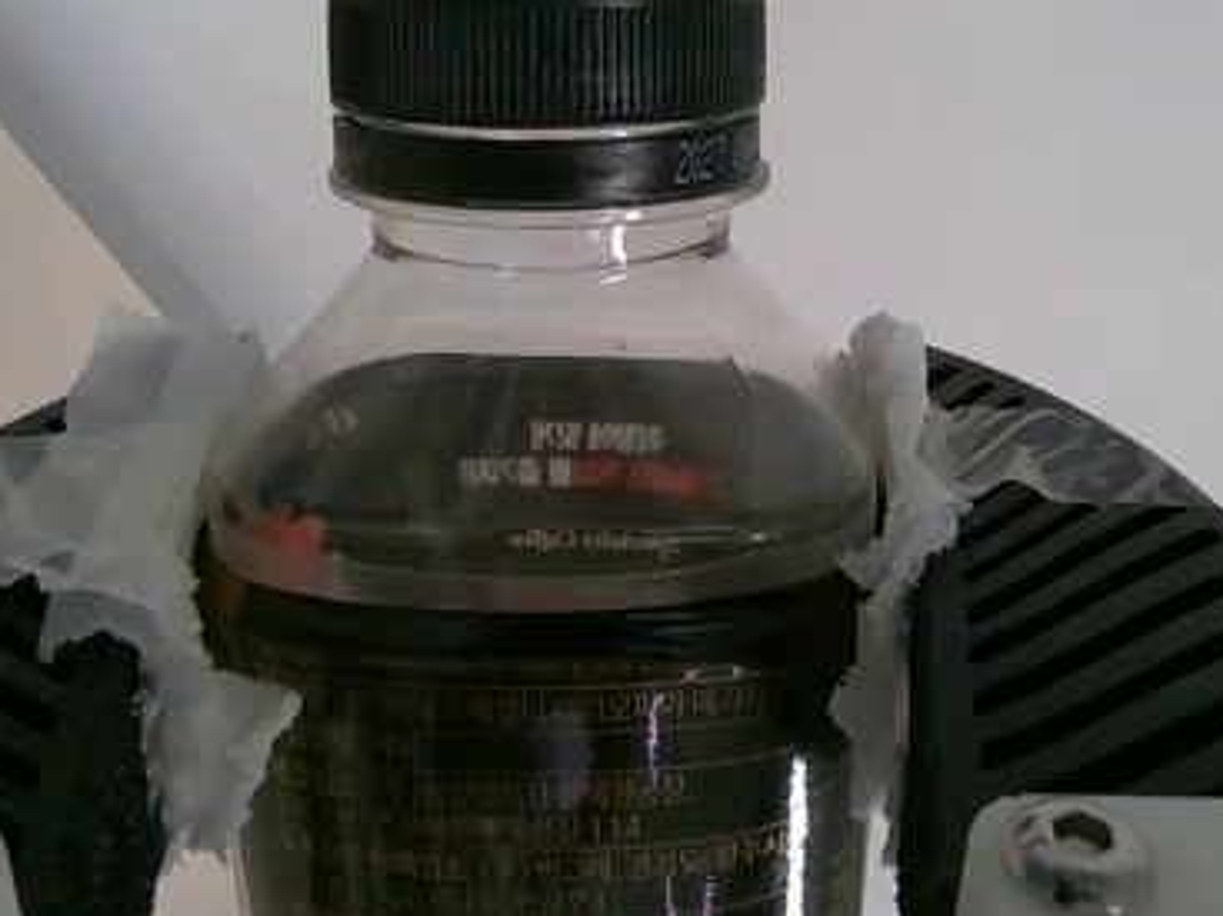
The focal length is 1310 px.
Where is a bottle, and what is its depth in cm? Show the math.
Pixel: (548, 487)
Edges: (204, 566), (834, 566)
Size in the image = 834 - 204 = 630 px
Actual size ≈ 4.8 cm
Depth = focal length * actual size / size in the image = 1310 * 4.8 / 630 = 10.0 cm
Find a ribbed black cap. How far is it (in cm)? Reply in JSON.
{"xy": [534, 44], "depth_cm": 9.7}
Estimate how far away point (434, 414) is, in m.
0.101
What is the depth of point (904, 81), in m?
0.506
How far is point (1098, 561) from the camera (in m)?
0.094
